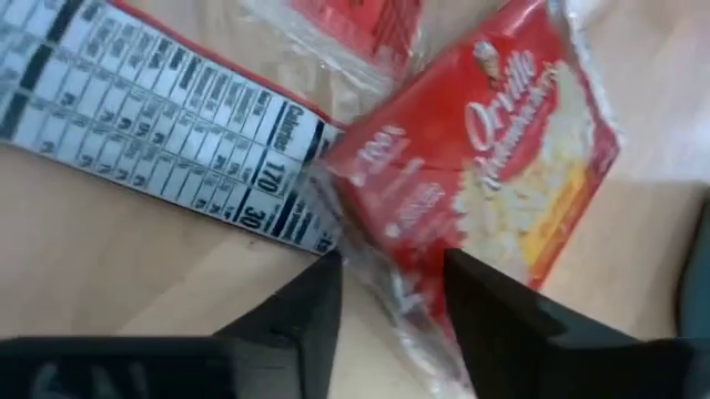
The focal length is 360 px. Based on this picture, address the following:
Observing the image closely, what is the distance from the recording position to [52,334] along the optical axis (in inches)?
3.32

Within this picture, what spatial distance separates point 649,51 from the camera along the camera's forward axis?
0.242 metres

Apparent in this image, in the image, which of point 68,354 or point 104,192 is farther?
point 104,192

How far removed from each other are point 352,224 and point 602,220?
0.545 ft

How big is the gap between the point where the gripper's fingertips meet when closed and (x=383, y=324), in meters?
0.030

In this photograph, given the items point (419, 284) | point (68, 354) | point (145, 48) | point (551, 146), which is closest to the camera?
point (68, 354)

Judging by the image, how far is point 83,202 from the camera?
0.293ft

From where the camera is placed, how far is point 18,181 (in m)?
0.084

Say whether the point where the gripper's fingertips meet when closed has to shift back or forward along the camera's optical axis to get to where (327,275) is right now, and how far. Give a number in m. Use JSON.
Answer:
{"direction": "back", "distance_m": 0.025}

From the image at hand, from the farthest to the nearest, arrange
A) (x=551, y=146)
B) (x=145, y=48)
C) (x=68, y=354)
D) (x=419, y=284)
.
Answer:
(x=551, y=146)
(x=419, y=284)
(x=145, y=48)
(x=68, y=354)

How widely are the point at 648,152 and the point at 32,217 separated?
11.99 inches

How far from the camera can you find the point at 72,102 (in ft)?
0.255

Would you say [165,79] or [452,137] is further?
[452,137]

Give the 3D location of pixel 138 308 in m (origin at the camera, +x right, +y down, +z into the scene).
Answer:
(-0.056, 0.028, 0.093)

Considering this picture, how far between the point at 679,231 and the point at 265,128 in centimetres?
28.3

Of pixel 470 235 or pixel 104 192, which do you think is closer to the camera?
pixel 104 192

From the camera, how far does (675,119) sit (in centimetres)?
25.2

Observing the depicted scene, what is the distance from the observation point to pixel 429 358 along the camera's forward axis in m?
0.135

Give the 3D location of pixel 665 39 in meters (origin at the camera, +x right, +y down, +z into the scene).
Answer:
(0.221, -0.116, 0.255)

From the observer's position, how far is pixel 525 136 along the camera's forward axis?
5.35 inches

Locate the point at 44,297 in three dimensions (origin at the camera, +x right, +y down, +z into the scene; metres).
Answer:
(-0.073, 0.023, 0.084)

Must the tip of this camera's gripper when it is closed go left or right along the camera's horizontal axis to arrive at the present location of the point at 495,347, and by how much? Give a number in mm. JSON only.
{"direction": "right", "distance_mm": 18}

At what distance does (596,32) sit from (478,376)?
224 millimetres

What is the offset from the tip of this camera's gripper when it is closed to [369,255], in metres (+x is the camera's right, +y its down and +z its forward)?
(-0.006, -0.002, 0.001)

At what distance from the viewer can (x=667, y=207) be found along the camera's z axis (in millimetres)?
235

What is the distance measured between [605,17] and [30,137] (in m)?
0.283

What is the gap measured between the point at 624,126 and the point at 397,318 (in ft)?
0.637
